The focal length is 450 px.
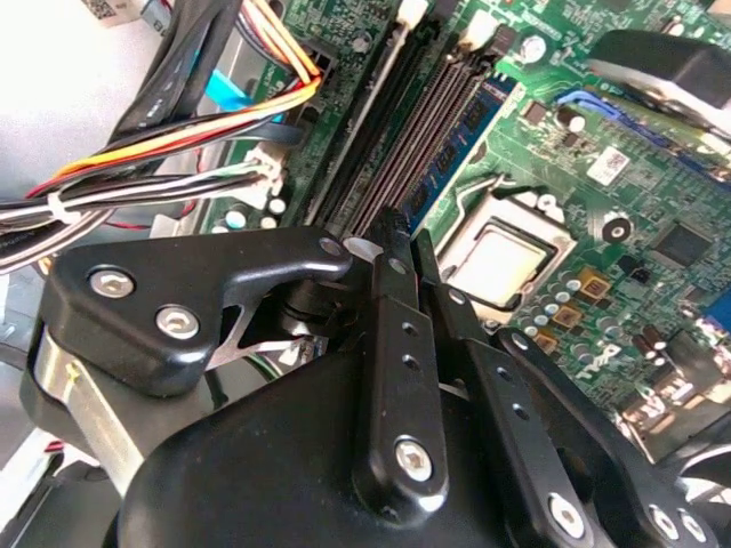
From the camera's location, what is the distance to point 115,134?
0.122 metres

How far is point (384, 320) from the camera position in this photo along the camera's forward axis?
9.2 cm

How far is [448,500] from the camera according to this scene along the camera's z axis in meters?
0.067

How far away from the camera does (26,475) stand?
173 millimetres

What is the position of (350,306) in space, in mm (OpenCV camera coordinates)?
(-4, 9, 115)

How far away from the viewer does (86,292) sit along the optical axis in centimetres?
6.7

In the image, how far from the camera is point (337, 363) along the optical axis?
0.084m

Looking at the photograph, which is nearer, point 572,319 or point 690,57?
point 690,57

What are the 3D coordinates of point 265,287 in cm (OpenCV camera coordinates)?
(-2.1, 0.4, 9.8)

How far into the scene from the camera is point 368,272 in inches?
4.88

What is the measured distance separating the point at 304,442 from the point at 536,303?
0.551 feet

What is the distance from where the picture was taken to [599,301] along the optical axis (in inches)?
8.38

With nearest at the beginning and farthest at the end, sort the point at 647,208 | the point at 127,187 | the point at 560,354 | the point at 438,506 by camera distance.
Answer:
the point at 438,506 < the point at 127,187 < the point at 647,208 < the point at 560,354

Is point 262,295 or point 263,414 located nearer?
point 263,414

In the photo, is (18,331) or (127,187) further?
(18,331)

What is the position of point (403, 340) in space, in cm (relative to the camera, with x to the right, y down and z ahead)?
(0.8, 1.4, 8.9)

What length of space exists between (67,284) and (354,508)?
0.053 meters

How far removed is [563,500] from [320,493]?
0.121ft

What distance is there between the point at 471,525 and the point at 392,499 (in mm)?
15

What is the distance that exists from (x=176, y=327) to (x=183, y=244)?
2.4 centimetres

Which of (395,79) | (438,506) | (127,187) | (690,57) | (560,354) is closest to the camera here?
(438,506)

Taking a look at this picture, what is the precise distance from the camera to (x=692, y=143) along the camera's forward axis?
0.372 feet

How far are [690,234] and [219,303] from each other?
0.200 meters
